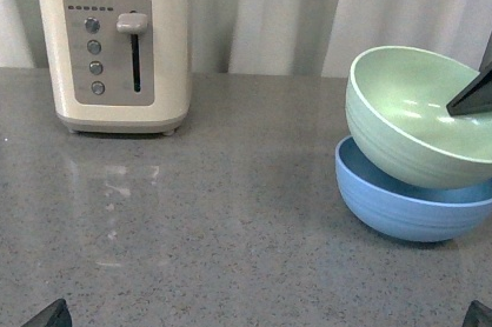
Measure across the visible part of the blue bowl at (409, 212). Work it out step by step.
Real size ≈ 11.1 cm
Edges: (337, 178), (488, 215)
Apparent size = sqrt((488 - 337)^2 + (215 - 178)^2) = 155 px
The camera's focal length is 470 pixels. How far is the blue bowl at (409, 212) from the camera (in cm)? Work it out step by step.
Depth = focal length * real size / apparent size = 470 * 11.1 / 155 = 33.7 cm
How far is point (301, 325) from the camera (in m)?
0.296
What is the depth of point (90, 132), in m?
0.542
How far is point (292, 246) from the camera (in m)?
0.367
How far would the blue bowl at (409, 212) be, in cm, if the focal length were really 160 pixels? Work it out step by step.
Depth = focal length * real size / apparent size = 160 * 11.1 / 155 = 11.5 cm
